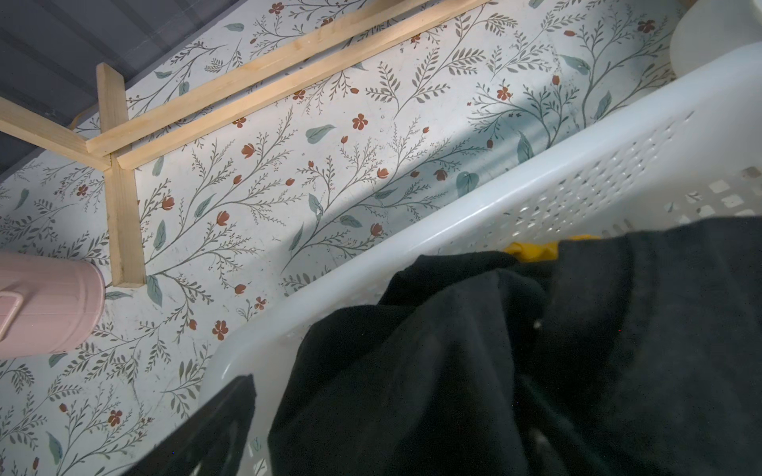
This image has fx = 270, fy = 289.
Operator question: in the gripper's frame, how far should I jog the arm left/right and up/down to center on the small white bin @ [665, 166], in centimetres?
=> 18.4 centimetres to the right and 4.9 centimetres up
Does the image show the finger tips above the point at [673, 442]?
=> yes
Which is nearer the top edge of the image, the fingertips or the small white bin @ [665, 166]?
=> the small white bin @ [665, 166]
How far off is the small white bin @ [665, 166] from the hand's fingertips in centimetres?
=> 22.0 centimetres
